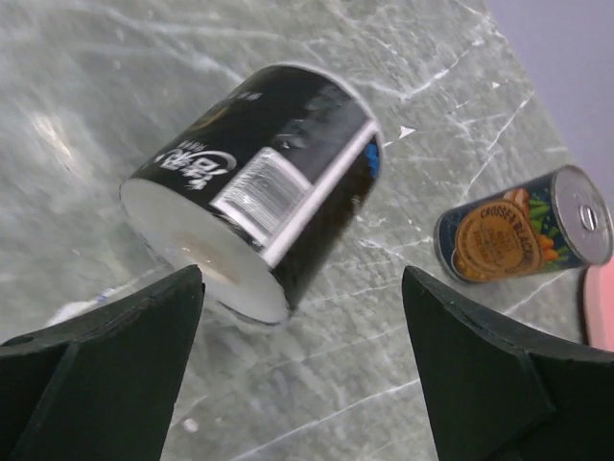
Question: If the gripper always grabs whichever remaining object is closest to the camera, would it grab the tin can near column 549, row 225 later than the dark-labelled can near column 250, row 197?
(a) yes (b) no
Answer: a

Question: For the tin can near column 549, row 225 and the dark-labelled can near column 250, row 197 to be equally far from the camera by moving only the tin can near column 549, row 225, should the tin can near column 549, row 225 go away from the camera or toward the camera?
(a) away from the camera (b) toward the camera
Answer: b

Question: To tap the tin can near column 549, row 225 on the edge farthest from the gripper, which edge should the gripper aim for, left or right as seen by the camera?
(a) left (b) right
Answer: b

